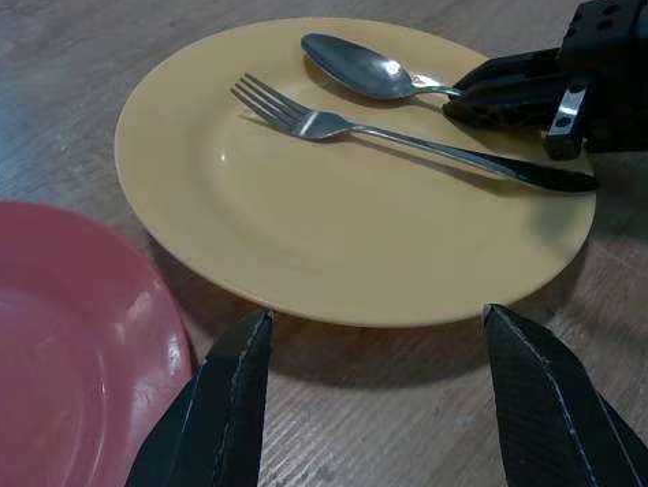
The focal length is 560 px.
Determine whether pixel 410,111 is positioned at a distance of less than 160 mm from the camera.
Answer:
no
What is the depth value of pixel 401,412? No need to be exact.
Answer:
~214 mm
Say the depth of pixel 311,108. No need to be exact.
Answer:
~310 mm
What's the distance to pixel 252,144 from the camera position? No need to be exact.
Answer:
~292 mm
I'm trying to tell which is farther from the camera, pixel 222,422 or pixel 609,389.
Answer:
pixel 609,389
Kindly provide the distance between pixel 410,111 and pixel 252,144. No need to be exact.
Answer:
~90 mm
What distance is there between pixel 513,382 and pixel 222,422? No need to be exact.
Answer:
~47 mm
